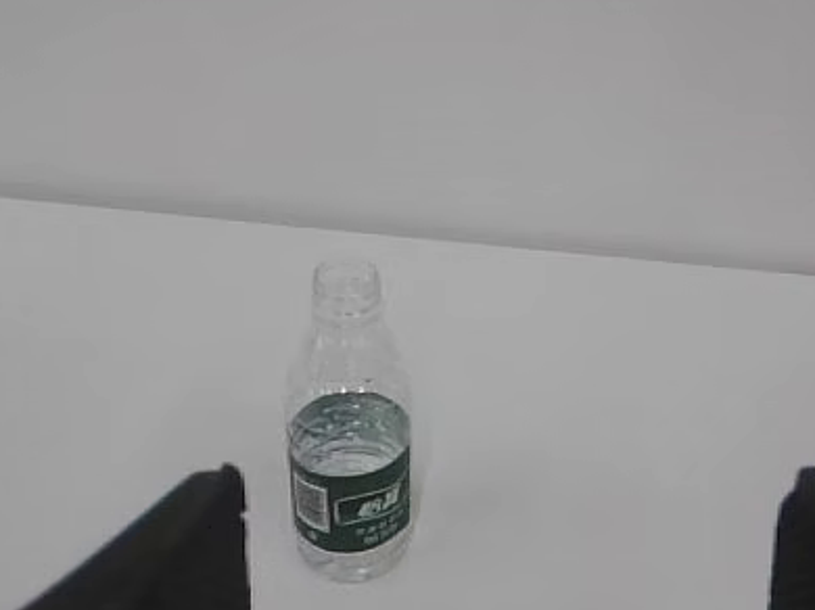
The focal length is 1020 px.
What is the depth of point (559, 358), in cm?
67.5
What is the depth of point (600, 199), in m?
0.773
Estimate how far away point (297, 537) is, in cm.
51.7
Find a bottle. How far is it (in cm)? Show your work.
Location: (347, 400)
Endpoints: (286, 424), (407, 419)
Apparent span = sqrt((407 - 286)^2 + (424 - 419)^2) = 121 px
Actual span: about 5.5 cm
Distance = focal length * actual span / apparent span = 1020 * 5.5 / 121 = 46.4 cm
